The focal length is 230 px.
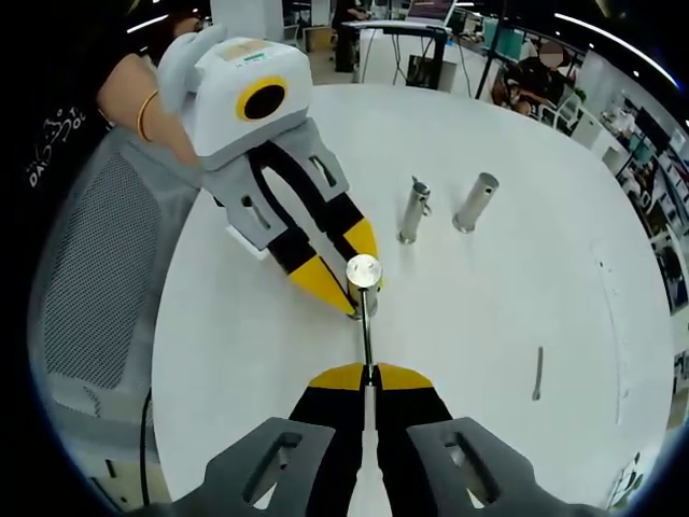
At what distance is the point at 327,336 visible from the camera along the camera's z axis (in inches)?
6.60

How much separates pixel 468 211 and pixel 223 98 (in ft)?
0.68

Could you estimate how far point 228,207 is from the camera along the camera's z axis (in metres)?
0.12

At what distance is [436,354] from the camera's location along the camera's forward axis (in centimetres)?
16.1

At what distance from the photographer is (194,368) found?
147mm

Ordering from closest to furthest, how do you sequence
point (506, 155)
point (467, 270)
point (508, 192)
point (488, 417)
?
1. point (488, 417)
2. point (467, 270)
3. point (508, 192)
4. point (506, 155)

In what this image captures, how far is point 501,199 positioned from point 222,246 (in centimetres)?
32.9

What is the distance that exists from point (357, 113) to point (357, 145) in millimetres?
108

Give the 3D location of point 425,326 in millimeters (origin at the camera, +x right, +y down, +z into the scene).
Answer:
(54, 50, 172)

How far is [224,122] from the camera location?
7.9 centimetres

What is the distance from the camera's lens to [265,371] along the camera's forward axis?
15.3 cm

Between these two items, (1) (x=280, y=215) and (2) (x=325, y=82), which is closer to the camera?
(1) (x=280, y=215)

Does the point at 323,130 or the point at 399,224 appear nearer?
the point at 399,224

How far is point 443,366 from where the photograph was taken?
15.7cm

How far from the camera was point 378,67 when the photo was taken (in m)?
1.35

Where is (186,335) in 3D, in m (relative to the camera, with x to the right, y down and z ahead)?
(-0.158, 0.067, 0.160)

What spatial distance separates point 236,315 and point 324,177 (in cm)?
13.4

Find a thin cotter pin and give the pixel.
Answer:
(366, 329)
